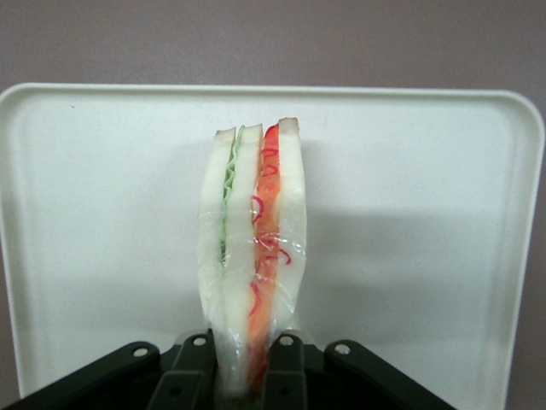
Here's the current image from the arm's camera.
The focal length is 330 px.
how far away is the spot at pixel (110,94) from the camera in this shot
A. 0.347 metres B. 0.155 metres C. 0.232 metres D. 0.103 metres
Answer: C.
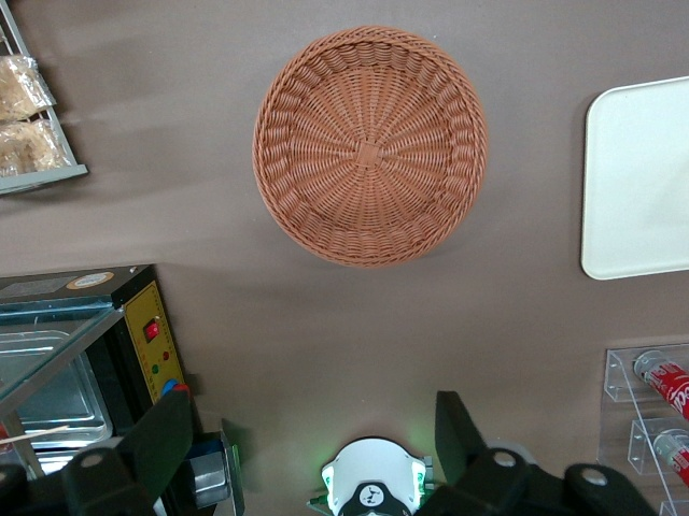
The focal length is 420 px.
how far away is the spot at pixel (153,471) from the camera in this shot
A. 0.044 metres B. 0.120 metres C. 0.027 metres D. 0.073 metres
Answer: B.
